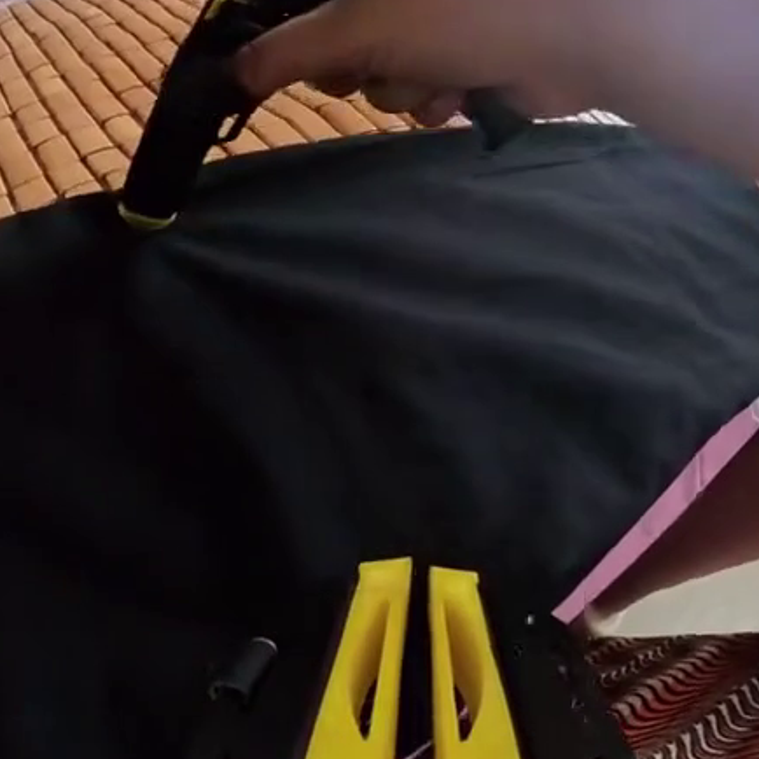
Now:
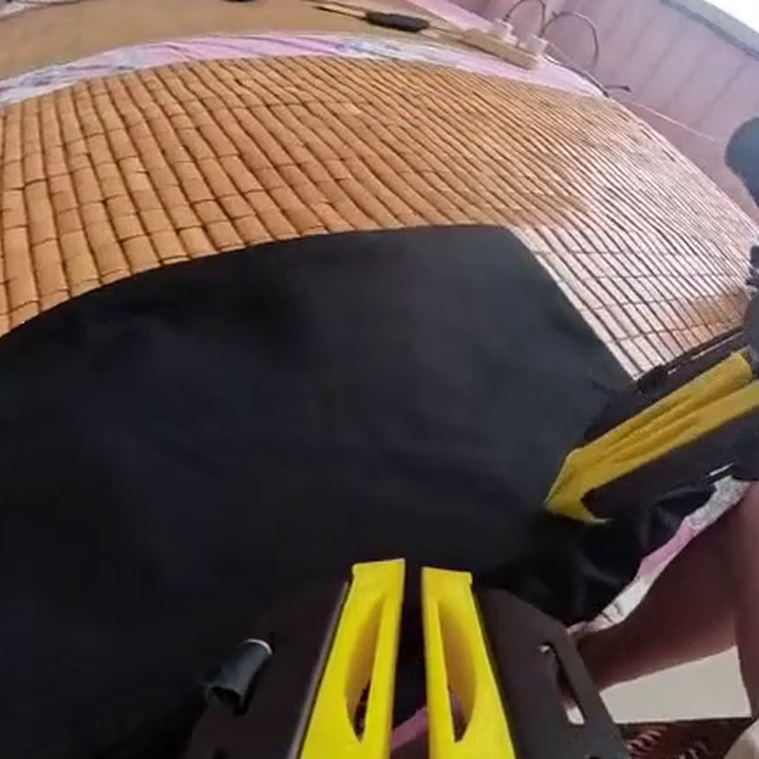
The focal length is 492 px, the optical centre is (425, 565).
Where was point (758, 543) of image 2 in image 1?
out of view
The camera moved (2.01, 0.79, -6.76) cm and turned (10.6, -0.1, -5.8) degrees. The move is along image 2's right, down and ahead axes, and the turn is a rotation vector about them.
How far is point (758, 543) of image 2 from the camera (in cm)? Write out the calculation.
Match in image 1: out of view, so can't triangulate
Depth by eye ≈ 39.7 cm
